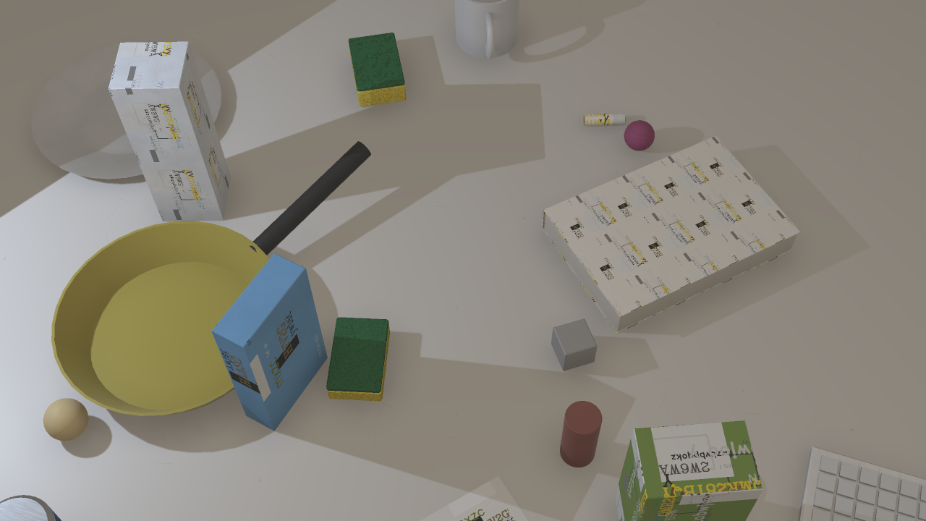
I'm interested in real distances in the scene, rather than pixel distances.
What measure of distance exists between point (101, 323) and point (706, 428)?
65.3 centimetres

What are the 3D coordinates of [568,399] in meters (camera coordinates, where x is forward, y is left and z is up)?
(1.083, -0.109, -0.144)

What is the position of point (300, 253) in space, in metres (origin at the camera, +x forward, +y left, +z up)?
(1.194, 0.185, 0.008)

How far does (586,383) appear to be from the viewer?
3.588 ft

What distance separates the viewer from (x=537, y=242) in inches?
47.18

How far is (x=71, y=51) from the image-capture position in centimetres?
138.6

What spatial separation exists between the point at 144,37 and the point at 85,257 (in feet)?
1.178

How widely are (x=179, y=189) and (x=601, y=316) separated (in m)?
0.490

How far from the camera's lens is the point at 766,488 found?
1.025 meters

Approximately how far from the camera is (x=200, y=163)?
1.138 m

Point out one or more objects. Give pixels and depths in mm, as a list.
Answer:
- block (574, 344): 1080 mm

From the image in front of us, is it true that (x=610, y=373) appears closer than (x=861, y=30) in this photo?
Yes

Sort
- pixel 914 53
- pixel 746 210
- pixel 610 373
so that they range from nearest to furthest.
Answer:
pixel 610 373 < pixel 746 210 < pixel 914 53

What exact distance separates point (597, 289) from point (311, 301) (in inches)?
12.36

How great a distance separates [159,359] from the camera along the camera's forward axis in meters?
1.112

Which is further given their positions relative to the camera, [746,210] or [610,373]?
[746,210]

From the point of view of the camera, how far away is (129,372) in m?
1.104

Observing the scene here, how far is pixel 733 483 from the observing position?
0.866 metres
